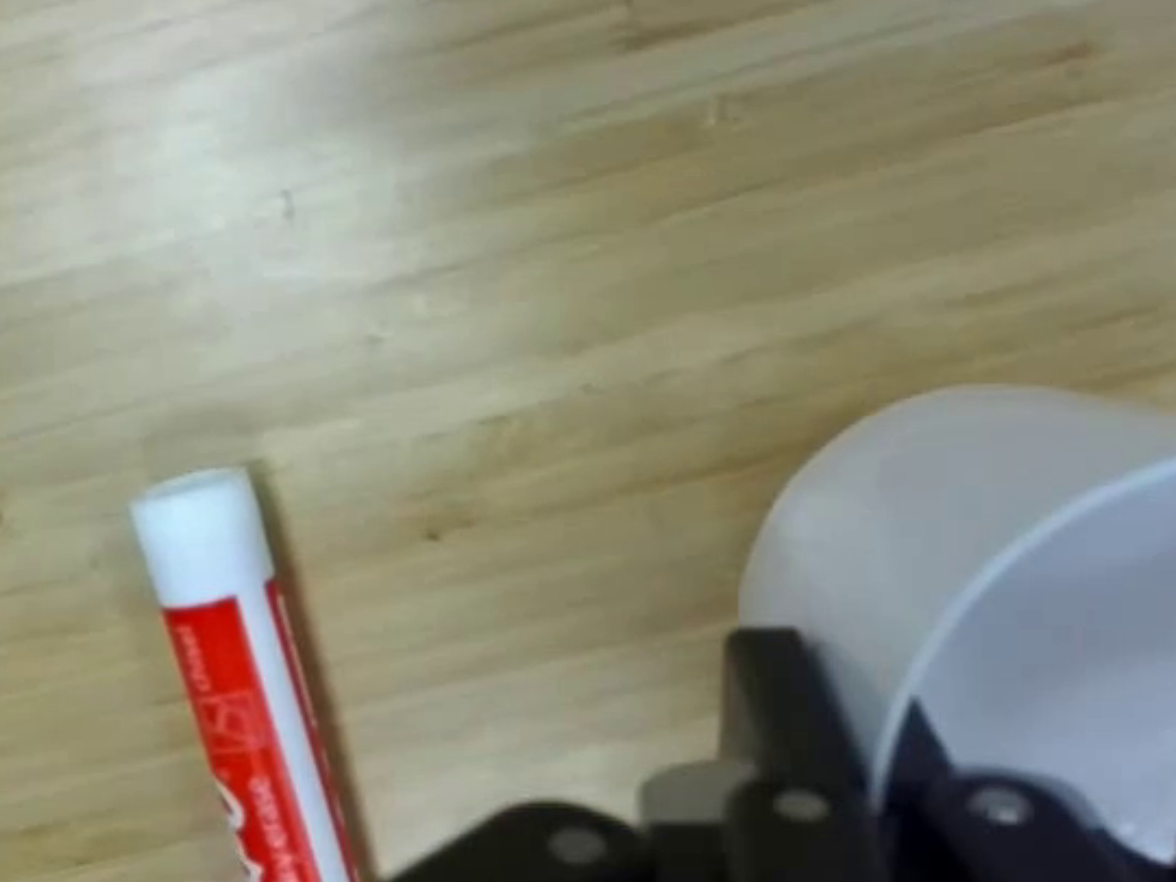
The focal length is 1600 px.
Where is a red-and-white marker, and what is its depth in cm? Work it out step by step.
Pixel: (194, 512)
Endpoints: (197, 721), (305, 688)
Apparent span = √((305 - 197)² + (721 - 688)²) = 113 px
Real span ≈ 1.7 cm
Distance from the camera = focal length × real span / apparent span = 1600 × 1.7 / 113 = 24.1 cm
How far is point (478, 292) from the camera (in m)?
0.245
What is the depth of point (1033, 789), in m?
0.130
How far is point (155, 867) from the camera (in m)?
0.273
